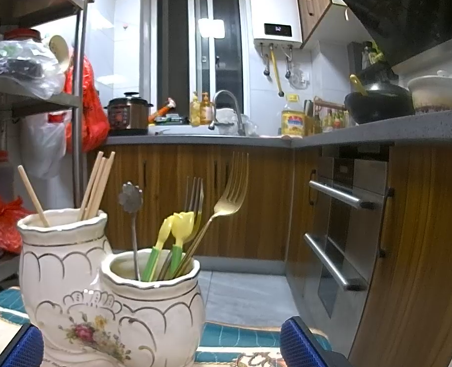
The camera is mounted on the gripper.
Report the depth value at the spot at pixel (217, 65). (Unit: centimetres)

229.4 centimetres

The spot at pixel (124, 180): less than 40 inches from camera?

nope

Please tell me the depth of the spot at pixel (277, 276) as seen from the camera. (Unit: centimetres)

173.2 centimetres

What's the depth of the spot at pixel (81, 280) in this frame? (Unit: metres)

0.210 metres

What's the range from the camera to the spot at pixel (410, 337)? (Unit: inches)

16.5 inches

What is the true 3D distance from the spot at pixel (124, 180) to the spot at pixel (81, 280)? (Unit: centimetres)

156.1 centimetres

